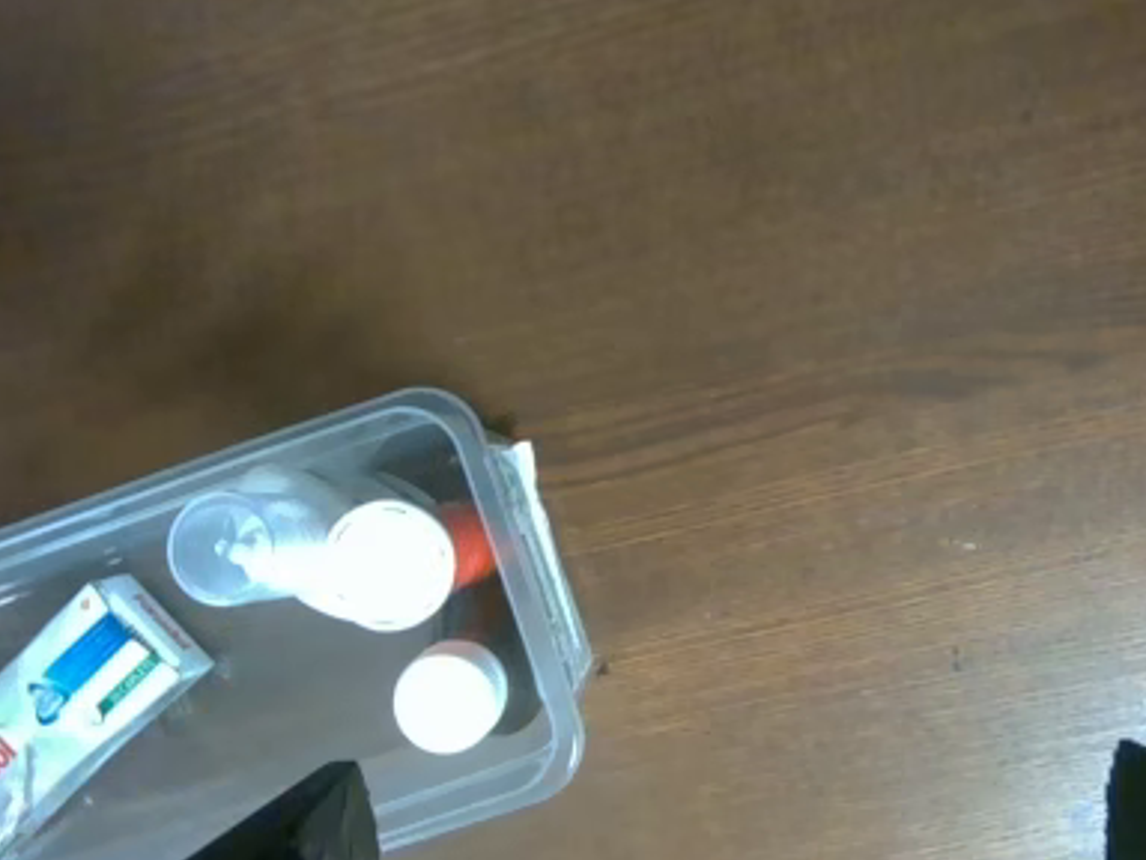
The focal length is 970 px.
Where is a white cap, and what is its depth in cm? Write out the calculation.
Location: (449, 697)
Edges: (409, 738), (491, 655)
Apparent size = sqrt((491 - 409)**2 + (738 - 655)**2) = 117 px
Real size ~ 3.3 cm
Distance = focal length * real size / apparent size = 970 * 3.3 / 117 = 27.4 cm
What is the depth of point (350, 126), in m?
0.398
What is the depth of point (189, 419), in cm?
40.3
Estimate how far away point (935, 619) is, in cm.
38.6
